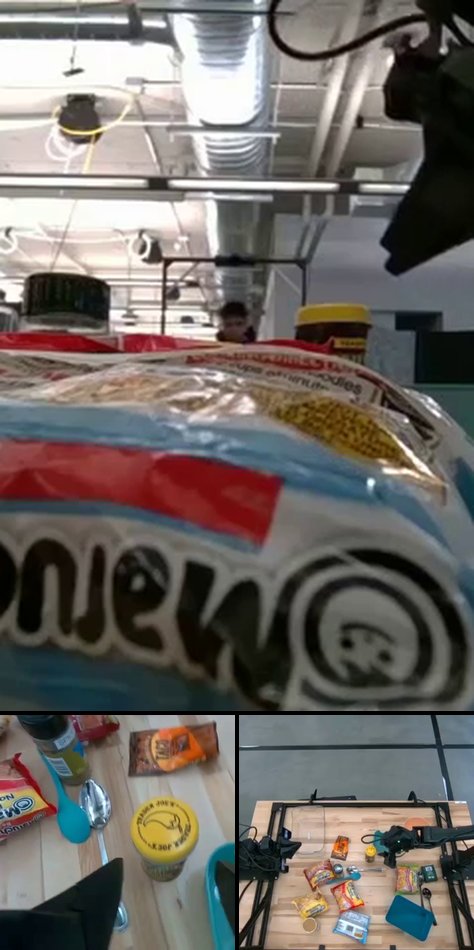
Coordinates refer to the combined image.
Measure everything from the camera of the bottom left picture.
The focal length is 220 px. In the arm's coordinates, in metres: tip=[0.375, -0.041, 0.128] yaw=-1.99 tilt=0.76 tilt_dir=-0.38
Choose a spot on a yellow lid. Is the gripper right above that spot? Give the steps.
Yellow lid: at (164, 833)
Going straight down, the gripper lands at: (164, 898)
Offset right in the picture ≈ -0.002 m
Offset up in the picture ≈ 0.032 m
Picture right, in the arm's axes = (cos(yaw), sin(yaw)) = (cos(-1.99), sin(-1.99)) = (-0.407, -0.913)
Picture up, in the arm's axes = (-sin(yaw), cos(yaw)) = (0.913, -0.407)
Move = offset right × picture right + offset up × picture up = -0.002 × (-0.407, -0.913) + 0.032 × (0.913, -0.407) = (0.030, -0.011) m
New position = tip + move = (0.375, -0.041) + (0.030, -0.011) = (0.405, -0.052) m
Distance to move = √(0.030² + (-0.011)²) = 0.032 m
Lined up (within 0.02 m)? 0.032 ≥ 0.02, so no
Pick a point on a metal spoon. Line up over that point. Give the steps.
Metal spoon: at (97, 810)
Going straight down, the gripper lands at: (164, 898)
Offset right in the picture ≈ -0.080 m
Offset up in the picture ≈ 0.100 m
Picture right, in the arm's axes = (cos(yaw), sin(yaw)) = (cos(-1.99), sin(-1.99)) = (-0.407, -0.913)
Picture up, in the arm's axes = (-sin(yaw), cos(yaw)) = (0.913, -0.407)
Move = offset right × picture right + offset up × picture up = -0.080 × (-0.407, -0.913) + 0.100 × (0.913, -0.407) = (0.124, 0.032) m
New position = tip + move = (0.375, -0.041) + (0.124, 0.032) = (0.499, -0.009) m
Distance to move = √(0.124² + 0.032²) = 0.128 m
Already lined up (within 0.02 m)? 0.128 ≥ 0.02, so no
